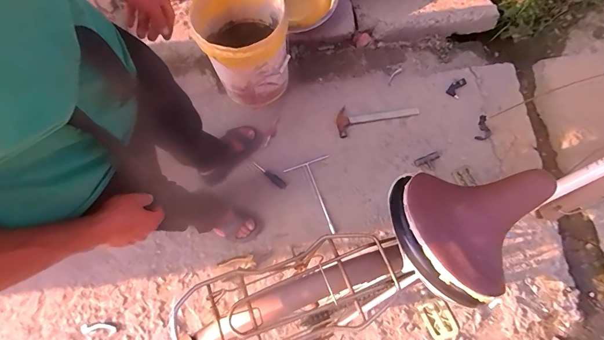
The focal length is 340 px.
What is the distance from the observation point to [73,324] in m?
1.173

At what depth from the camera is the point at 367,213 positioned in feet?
4.108

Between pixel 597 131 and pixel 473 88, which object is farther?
pixel 473 88

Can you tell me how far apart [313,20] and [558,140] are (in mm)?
1160

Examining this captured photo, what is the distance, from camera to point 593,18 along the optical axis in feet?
4.630

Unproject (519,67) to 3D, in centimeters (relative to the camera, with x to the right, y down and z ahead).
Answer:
(99.7, -46.9, 154.2)

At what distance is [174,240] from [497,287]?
108.6 cm

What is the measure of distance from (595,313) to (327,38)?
1.482 metres

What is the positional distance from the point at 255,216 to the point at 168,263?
1.155 feet

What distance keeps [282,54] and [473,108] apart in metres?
0.794

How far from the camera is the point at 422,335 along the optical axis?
1.135 meters

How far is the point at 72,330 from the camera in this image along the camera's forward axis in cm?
116.9

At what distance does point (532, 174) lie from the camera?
44.5 cm

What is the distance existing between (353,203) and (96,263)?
96.7 cm

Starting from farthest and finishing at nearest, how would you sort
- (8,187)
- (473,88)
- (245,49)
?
1. (473,88)
2. (245,49)
3. (8,187)

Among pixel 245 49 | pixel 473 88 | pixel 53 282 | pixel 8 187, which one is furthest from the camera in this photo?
pixel 473 88

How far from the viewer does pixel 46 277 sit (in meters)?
1.172

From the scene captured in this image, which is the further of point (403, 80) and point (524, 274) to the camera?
point (403, 80)

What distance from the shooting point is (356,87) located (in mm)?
1424

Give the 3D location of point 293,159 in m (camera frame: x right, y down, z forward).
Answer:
(-0.036, -0.043, 1.349)

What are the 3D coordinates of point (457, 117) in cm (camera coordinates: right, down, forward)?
(62.7, -21.1, 135.6)

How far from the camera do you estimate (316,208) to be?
127.3 cm
